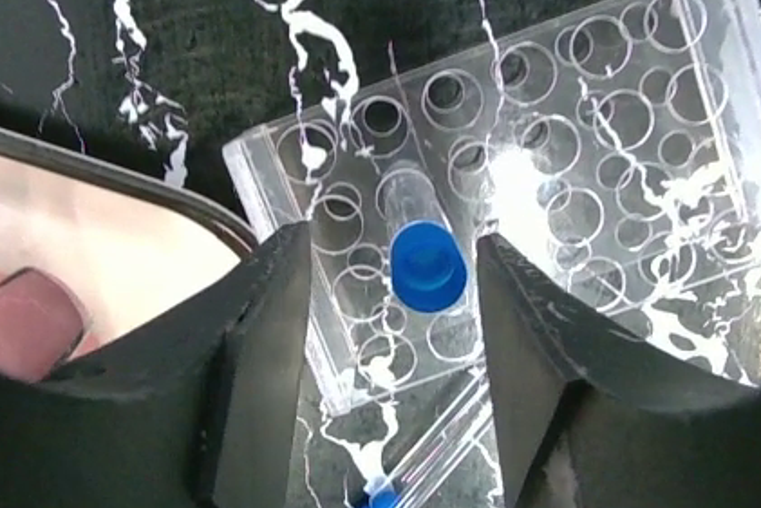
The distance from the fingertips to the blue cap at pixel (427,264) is 3 cm.
